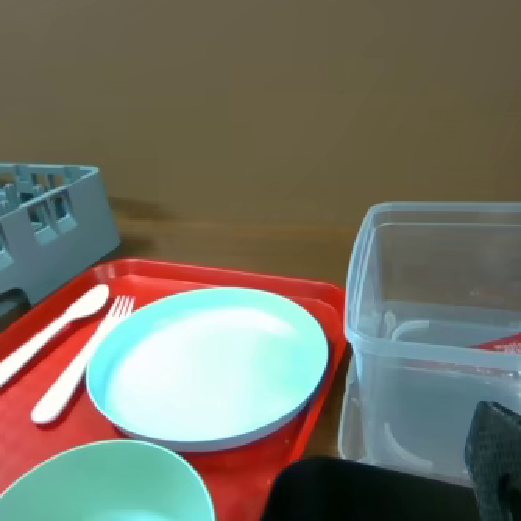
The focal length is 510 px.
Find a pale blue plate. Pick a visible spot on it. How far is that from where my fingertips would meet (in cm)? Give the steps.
Where the fingertips would meet: at (223, 424), depth ≈ 9.5 cm
Pale blue plate: at (206, 370), depth ≈ 39.4 cm
Ahead = object depth − fingertip depth = 39.4 − 9.5 = 29.9 cm
Right of the fingertips ≈ -1.4 cm
Down from the fingertips ≈ 6.8 cm
Straight-line distance = √(ahead² + right² + down²) = √(29.9² + (-1.4)² + 6.8²) = 30.7 cm
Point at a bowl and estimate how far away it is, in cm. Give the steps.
Location: (113, 481)
Edges: (16, 480), (202, 480)
Span in pixels = 202 − 16 = 186 px
Real span ≈ 9.8 cm
Depth = focal length × real span ÷ span in pixels = 510 × 9.8 ÷ 186 = 26.9 cm
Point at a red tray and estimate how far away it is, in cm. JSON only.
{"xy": [237, 471], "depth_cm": 30.7}
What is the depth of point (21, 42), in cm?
66.4
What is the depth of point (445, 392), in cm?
24.3
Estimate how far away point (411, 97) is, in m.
0.53
